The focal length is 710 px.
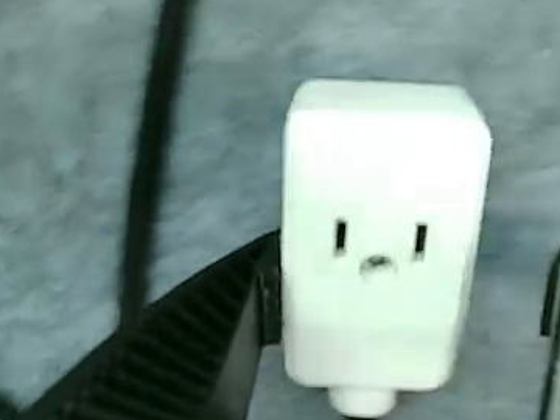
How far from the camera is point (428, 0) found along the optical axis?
0.104 meters

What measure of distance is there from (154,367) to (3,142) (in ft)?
0.174

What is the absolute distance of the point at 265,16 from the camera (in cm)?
10.9

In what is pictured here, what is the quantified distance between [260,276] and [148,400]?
32 mm

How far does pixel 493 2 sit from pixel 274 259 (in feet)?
0.180

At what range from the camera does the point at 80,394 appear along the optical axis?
0.092m

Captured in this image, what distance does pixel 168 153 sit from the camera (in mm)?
122

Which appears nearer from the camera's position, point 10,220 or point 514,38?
point 514,38

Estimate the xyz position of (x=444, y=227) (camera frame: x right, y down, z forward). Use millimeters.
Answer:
(25, 3, 109)

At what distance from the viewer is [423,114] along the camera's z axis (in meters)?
0.104

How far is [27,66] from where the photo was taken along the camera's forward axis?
11.8cm

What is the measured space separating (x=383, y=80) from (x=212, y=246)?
4.4cm

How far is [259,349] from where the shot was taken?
12.1 centimetres

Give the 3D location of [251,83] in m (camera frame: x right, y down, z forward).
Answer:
(-0.005, -0.021, 0.114)

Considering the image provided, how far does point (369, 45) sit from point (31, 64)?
56mm

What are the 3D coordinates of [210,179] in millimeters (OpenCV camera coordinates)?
(-12, -5, 123)

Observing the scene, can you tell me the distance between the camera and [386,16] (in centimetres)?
10.6

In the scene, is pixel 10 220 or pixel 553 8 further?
pixel 10 220

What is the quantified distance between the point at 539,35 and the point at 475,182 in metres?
0.025

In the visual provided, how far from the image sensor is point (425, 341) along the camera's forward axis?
120mm
